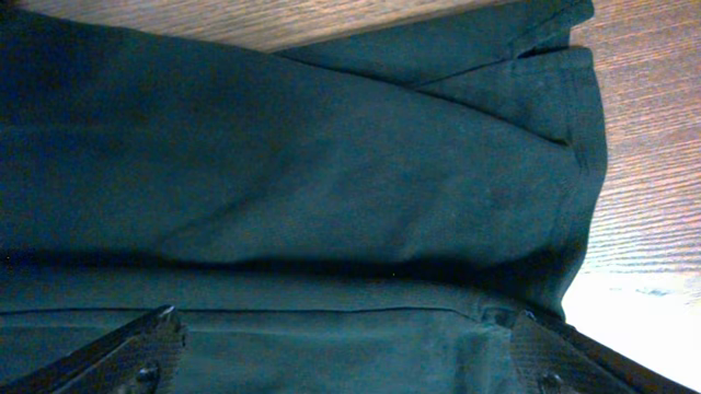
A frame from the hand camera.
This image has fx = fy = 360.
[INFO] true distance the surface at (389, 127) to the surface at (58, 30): 0.203 m
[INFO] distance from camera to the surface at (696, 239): 0.203 m
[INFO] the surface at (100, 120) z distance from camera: 0.212 m
